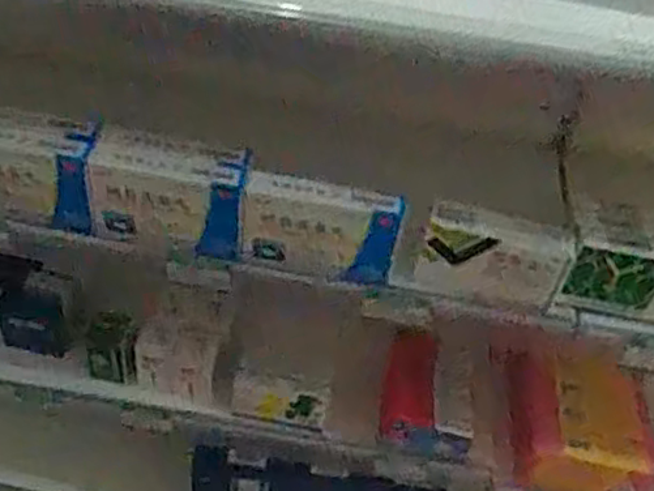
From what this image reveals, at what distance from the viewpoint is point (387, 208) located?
66.2 centimetres

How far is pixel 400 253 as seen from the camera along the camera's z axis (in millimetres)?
697

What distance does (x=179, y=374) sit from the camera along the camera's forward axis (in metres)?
0.92

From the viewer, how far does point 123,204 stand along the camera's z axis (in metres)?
0.68

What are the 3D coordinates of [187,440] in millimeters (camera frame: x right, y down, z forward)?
(-166, 232, 953)

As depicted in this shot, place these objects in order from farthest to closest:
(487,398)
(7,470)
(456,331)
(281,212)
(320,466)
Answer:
(7,470), (320,466), (487,398), (456,331), (281,212)

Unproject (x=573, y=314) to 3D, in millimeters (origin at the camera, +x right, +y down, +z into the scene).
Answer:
(217, 60, 720)

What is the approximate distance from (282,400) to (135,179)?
1.126 feet

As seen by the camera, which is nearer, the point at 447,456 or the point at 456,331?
the point at 456,331

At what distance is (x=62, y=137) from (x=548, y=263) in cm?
42.1

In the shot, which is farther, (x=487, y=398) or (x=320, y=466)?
(x=320, y=466)

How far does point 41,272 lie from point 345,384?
1.217ft

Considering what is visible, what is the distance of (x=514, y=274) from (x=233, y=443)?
0.43 m

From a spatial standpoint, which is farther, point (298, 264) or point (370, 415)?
point (370, 415)

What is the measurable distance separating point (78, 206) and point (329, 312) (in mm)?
302

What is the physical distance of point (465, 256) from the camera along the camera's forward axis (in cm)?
68.8

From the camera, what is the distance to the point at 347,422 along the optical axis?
35.19 inches

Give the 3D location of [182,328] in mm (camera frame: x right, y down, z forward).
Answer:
(-166, 95, 919)

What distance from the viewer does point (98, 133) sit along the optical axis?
674 millimetres

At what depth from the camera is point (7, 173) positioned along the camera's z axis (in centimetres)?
67.5

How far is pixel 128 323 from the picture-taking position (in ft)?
3.04

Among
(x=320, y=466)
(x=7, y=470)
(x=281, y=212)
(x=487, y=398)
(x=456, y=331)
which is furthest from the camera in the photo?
(x=7, y=470)

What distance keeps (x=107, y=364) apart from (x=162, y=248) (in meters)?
0.28
